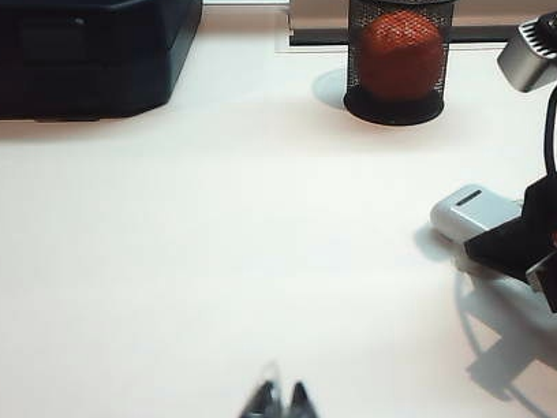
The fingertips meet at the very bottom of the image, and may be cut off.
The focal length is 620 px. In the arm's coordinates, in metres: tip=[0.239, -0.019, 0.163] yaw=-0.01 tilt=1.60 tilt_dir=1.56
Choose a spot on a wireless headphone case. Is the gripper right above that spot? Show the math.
Wireless headphone case: at (473, 212)
Spot straight below the gripper: below the image
Offset right in the image ≈ 0.080 m
Offset up in the image ≈ 0.232 m
Image right, in the arm's axes = (cos(yaw), sin(yaw)) = (cos(-0.01), sin(-0.01)) = (1.000, -0.010)
Image up, in the arm's axes = (-sin(yaw), cos(yaw)) = (0.010, 1.000)
Move = offset right * image right + offset up * image up = 0.080 * (1.000, -0.010) + 0.232 * (0.010, 1.000) = (0.082, 0.231) m
Target = tip + move = (0.239, -0.019) + (0.082, 0.231) = (0.321, 0.212) m
Distance to move = sqrt(0.082^2 + 0.231^2) = 0.245 m
Lined up (within 0.02 m)? 0.245 >= 0.02, so no
